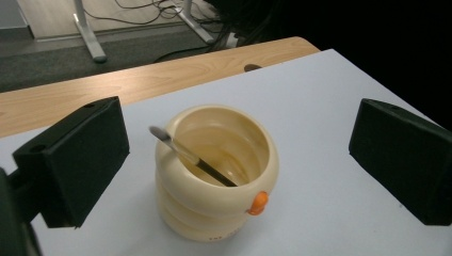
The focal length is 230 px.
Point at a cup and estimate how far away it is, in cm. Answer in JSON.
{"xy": [206, 209], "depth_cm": 16.3}
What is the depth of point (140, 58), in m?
1.470
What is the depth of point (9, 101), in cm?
29.8
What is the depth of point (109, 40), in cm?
151.5
